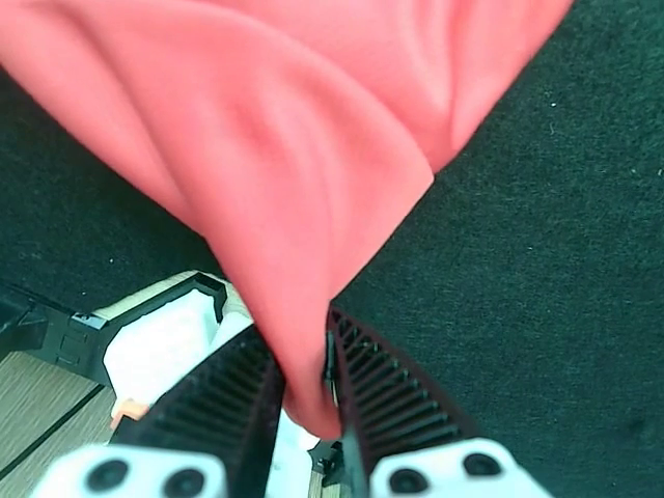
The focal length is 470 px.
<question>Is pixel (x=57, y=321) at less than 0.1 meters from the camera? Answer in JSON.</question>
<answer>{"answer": false}</answer>
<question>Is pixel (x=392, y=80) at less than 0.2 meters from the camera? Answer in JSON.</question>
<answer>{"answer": true}</answer>
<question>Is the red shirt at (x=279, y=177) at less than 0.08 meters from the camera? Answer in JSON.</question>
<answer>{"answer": false}</answer>
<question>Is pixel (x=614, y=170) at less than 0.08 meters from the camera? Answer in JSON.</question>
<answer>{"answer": false}</answer>
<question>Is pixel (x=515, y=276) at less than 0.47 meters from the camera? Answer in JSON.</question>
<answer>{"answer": true}</answer>
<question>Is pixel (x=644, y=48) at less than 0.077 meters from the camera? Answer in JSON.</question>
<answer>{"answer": false}</answer>
